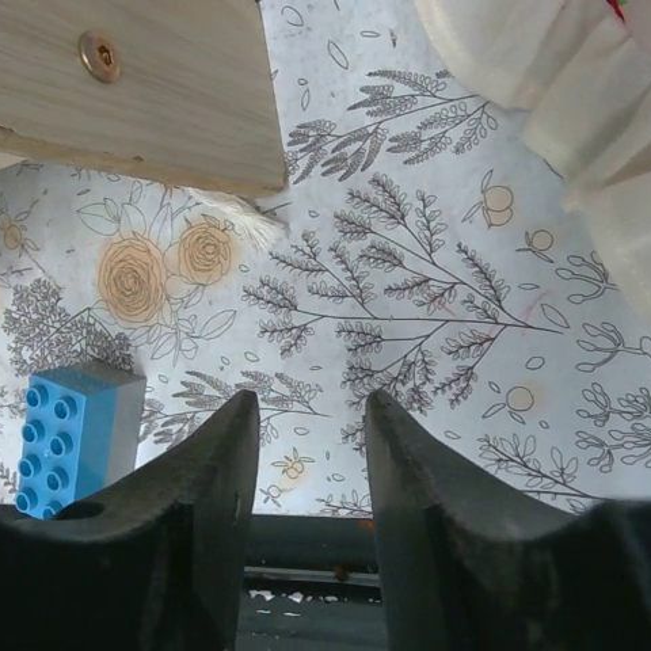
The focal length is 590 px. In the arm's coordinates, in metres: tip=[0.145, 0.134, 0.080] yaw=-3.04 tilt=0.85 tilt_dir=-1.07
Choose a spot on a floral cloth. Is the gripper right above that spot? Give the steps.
Floral cloth: at (434, 294)
Spot straight below the gripper: (397, 359)
Error right in the picture: about 0.013 m
Error up in the picture: about 0.024 m
Picture right, in the arm's axes = (cos(yaw), sin(yaw)) = (cos(-3.04), sin(-3.04)) = (-0.995, -0.101)
Picture up, in the arm's axes = (-sin(yaw), cos(yaw)) = (0.101, -0.995)
Move = error right * picture right + error up * picture up = 0.013 * (-0.995, -0.101) + 0.024 * (0.101, -0.995) = (-0.011, -0.025) m
Goal = tip + move = (0.145, 0.134) + (-0.011, -0.025) = (0.134, 0.109) m
Length of the move = sqrt((-0.011)^2 + (-0.025)^2) = 0.027 m
Lined up (within 0.02 m)? 0.027 >= 0.02, so no
